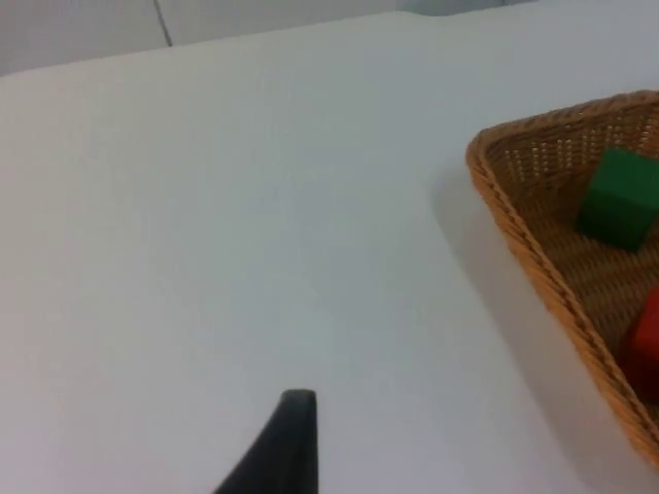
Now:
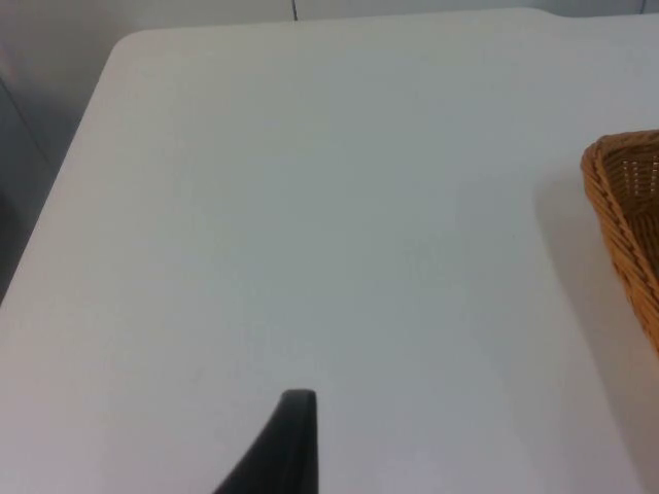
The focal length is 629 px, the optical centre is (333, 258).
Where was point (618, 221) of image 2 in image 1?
[507, 210]
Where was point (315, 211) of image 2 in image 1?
[216, 239]
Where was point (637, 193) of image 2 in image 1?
[522, 180]
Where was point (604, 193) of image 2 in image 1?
[491, 185]
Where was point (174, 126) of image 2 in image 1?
[53, 170]
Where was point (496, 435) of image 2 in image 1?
[425, 437]
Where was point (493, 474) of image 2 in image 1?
[427, 477]
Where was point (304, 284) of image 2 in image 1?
[213, 316]
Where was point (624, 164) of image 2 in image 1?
[506, 153]
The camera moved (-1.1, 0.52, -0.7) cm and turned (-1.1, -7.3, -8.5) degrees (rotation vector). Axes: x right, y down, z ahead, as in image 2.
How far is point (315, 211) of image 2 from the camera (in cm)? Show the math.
In image 1: (216, 239)
Lens distortion: small
With the camera's turn undone = (216, 239) rotated by (1.1, 7.3, 8.5) degrees = (302, 216)
Disparity in x = 302 - 315 = -13 px
Pixels from centre = 302 - 333 = -31 px
Depth = (focal length * move right - pixels from centre * move ahead) / disparity = (629 * (-1.1) - (-31) * (-0.7)) / (-13) = (-691.9 - 21.7) / (-13) = -713.6 / (-13) = 54.9 cm
